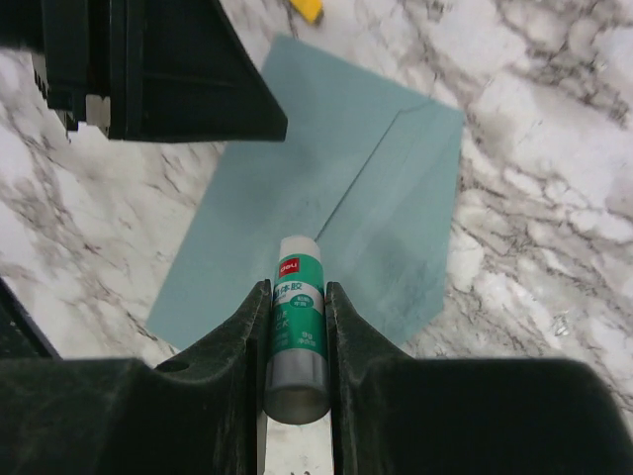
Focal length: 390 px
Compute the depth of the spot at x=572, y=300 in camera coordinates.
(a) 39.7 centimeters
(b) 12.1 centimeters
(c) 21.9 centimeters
(c)
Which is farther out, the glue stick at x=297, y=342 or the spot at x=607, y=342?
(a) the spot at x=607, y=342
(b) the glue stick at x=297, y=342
(a)
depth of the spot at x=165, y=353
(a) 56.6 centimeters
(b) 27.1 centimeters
(b)
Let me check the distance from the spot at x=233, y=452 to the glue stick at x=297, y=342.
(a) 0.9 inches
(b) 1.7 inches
(b)
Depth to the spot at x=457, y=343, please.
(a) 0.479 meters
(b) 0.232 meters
(b)
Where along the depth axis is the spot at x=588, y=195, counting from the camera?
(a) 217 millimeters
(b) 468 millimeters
(a)
